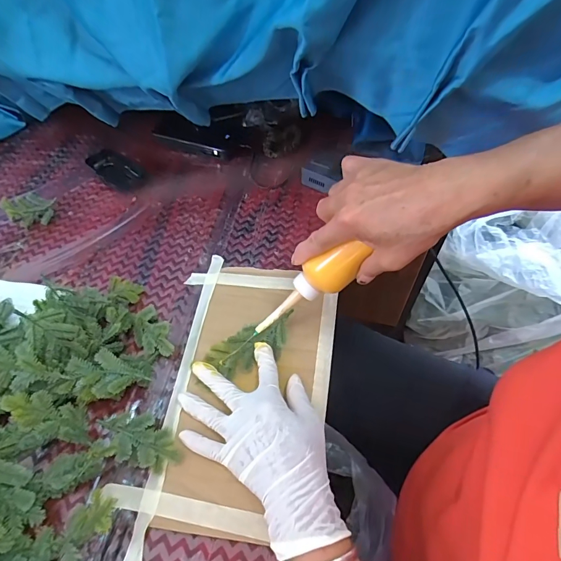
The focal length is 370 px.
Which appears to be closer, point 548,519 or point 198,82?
point 548,519

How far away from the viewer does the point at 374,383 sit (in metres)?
0.49

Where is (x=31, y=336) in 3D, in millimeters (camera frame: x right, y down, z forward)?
(-247, 55, 367)

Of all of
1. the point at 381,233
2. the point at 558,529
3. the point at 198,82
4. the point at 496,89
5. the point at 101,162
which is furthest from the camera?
the point at 101,162

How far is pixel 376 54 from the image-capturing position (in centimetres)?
43.6

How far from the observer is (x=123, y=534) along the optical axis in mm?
332

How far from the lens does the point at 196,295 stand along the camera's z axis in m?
0.48

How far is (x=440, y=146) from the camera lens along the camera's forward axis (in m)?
0.53

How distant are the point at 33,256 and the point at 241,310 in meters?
0.32

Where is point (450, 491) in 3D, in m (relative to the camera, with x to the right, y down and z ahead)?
(0.157, 0.195, 0.342)

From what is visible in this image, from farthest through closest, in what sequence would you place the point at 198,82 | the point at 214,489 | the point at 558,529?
1. the point at 198,82
2. the point at 214,489
3. the point at 558,529

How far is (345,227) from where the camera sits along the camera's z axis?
0.31 m

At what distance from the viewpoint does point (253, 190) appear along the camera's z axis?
590mm

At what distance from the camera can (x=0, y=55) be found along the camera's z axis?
1.604ft

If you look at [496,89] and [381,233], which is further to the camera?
[496,89]

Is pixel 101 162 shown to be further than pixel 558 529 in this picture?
Yes

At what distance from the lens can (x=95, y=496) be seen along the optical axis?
1.044 ft

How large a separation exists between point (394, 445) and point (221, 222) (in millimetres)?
404

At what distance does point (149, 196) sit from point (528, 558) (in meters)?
0.59

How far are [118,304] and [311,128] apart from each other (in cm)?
42.9

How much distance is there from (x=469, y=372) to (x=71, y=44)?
0.70 m

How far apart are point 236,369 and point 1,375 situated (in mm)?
231

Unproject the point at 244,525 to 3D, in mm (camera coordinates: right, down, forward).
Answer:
(-32, 214, 324)
